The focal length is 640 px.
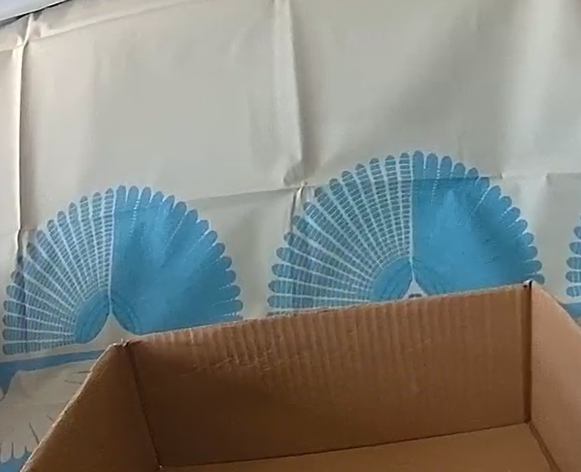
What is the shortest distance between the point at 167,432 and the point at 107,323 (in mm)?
240

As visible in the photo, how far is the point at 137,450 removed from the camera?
1.326ft

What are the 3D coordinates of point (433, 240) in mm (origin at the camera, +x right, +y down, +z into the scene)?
(141, 3, 626)

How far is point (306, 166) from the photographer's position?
635mm

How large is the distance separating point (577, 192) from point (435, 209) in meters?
0.149

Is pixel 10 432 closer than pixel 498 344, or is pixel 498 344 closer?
pixel 498 344

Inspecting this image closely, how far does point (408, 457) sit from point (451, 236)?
0.284 meters

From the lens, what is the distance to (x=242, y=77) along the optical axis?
2.124ft

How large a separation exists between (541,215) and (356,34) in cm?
26.5

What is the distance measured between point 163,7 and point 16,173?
0.780 ft

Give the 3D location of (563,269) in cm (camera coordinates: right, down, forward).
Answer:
(27.6, 2.8, 61.2)

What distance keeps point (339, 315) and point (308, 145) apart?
0.279 m

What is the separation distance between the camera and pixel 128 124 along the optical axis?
0.660 m

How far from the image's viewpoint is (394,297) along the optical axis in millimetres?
620

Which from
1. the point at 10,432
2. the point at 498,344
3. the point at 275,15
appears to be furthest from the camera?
the point at 275,15

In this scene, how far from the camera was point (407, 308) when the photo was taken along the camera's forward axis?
1.285ft

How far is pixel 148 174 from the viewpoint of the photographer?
653 millimetres

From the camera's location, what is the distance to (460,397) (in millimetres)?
405

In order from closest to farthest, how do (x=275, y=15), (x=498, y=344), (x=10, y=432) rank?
(x=498, y=344) < (x=10, y=432) < (x=275, y=15)

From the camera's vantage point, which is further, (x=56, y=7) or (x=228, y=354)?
(x=56, y=7)

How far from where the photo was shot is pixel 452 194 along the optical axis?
629mm

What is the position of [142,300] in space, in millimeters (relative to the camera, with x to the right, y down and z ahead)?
(-151, 61, 638)

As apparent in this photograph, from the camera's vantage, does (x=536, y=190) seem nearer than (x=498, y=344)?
No
